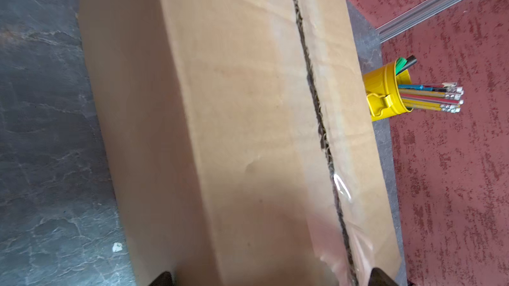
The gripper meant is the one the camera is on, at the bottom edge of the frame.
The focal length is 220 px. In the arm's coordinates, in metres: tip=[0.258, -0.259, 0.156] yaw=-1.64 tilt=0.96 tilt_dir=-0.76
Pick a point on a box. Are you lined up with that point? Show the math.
Box: at (221, 54)
Going straight down, the gripper lands at: (269, 283)
Error right in the picture ≈ -0.037 m
Error up in the picture ≈ 0.079 m
Picture right, in the arm's axes = (cos(yaw), sin(yaw)) = (cos(-1.64), sin(-1.64)) = (-0.069, -0.998)
Picture up, in the arm's axes = (-sin(yaw), cos(yaw)) = (0.998, -0.069)
Move = error right * picture right + error up * picture up = -0.037 * (-0.069, -0.998) + 0.079 * (0.998, -0.069) = (0.081, 0.031) m
Target = tip + move = (0.258, -0.259) + (0.081, 0.031) = (0.339, -0.228) m
Distance to move = sqrt(0.081^2 + 0.031^2) = 0.087 m
Lined up (within 0.02 m)? 0.087 >= 0.02, so no
